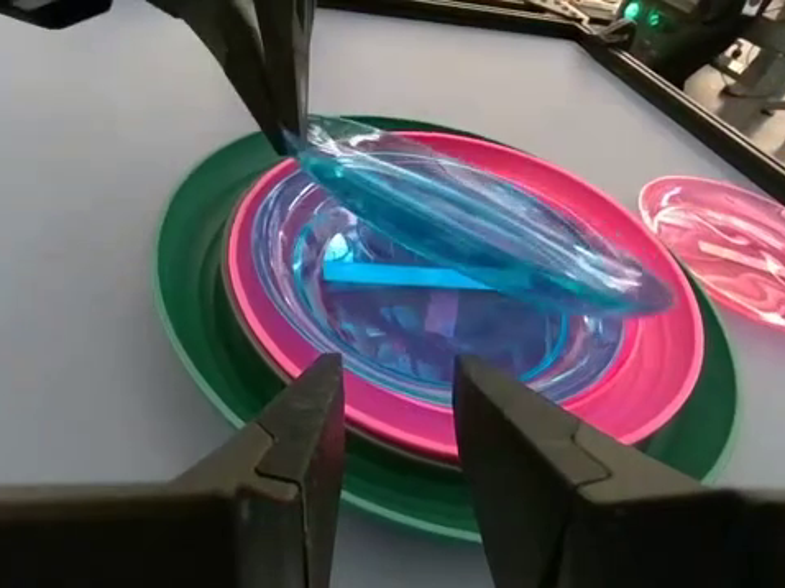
Robot self-check: advance 60mm in gripper direction; still short of the large dark green plate @ (403, 490)? Return a boolean. false
Give me the side offset to the hot pink plate @ (628, 403), measured from the fingertips. Report lengths in millimeters. 83mm to the right
What's the approach-axis offset to the hot pink plate @ (628, 403) from the fingertips, in millimeters? 64mm
How far up or down in the gripper frame must the TCP shift to be aligned with the hot pink plate @ (628, 403), in millimeters? 43mm down
